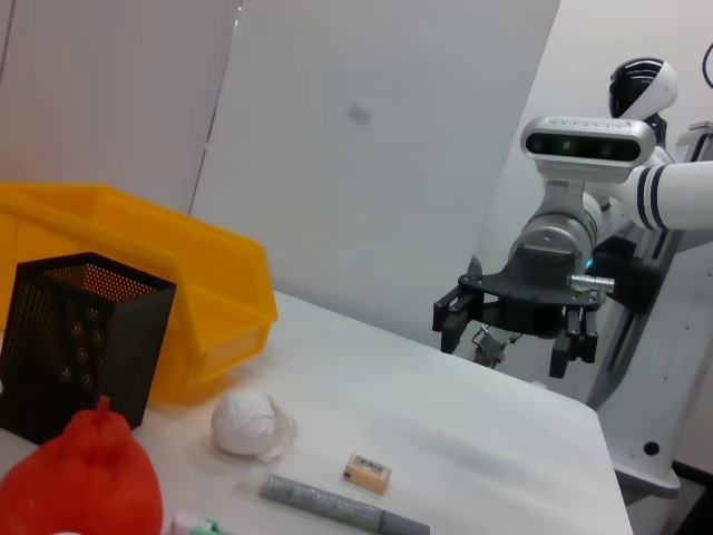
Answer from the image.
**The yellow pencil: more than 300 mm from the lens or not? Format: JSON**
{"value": null}

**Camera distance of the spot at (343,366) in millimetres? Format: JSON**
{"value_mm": 731}

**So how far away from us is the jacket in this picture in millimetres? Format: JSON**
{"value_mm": null}

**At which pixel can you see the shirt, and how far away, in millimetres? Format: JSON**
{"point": null, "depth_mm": null}

